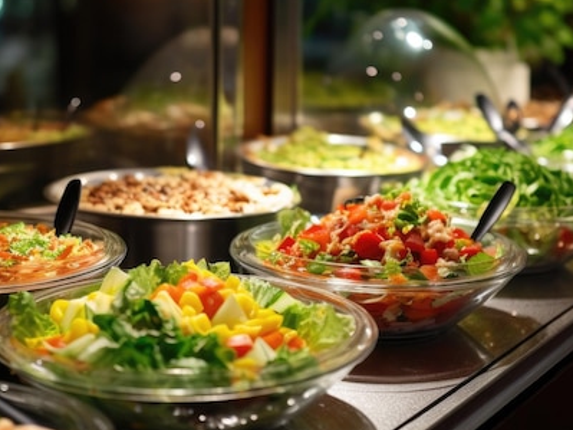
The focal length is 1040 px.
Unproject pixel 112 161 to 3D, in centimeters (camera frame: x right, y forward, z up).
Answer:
(-42, 256, 13)

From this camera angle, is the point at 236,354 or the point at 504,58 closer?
the point at 236,354

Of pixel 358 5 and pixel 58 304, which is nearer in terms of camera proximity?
pixel 58 304

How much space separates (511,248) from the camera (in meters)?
1.86

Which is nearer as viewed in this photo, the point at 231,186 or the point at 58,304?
the point at 58,304

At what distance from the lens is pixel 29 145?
2.22 m

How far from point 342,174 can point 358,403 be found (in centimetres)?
98

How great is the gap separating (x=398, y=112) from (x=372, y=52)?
19 centimetres

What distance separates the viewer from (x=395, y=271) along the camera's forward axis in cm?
160

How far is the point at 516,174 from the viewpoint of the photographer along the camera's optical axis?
2.20m

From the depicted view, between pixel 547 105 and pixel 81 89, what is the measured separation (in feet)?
6.54

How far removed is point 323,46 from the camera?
3.15m

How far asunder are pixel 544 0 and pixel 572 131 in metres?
1.04

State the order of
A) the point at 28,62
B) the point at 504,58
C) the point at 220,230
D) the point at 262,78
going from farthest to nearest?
the point at 504,58 → the point at 262,78 → the point at 28,62 → the point at 220,230

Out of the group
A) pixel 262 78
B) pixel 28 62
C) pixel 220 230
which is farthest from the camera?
pixel 262 78

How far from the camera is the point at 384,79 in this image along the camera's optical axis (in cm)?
304

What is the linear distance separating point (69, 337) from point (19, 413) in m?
0.18

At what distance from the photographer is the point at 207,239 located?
75.1 inches

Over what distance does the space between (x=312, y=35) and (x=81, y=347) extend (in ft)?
6.78

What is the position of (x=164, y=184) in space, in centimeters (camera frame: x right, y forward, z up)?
(-25, 213, 6)

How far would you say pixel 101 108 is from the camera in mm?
2499

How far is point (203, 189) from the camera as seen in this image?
2.13 m

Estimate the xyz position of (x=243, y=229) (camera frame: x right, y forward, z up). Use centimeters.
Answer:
(-8, 195, -3)
